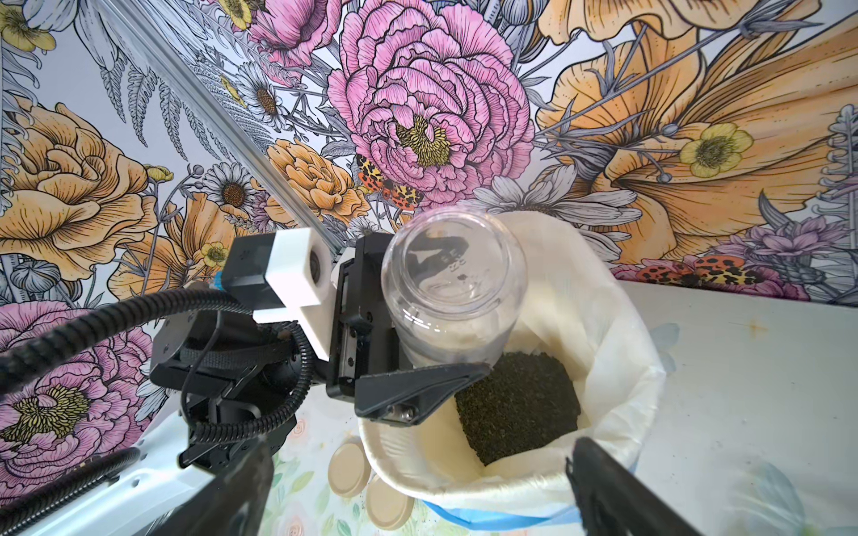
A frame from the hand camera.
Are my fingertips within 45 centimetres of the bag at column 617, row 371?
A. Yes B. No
A
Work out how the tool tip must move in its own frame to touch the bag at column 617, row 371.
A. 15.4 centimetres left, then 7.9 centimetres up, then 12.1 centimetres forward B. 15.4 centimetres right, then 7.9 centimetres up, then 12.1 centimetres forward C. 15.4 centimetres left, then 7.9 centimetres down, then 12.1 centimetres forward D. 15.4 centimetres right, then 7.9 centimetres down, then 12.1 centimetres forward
D
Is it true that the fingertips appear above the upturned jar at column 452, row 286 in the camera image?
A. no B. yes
A
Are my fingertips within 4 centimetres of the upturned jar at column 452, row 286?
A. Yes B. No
B
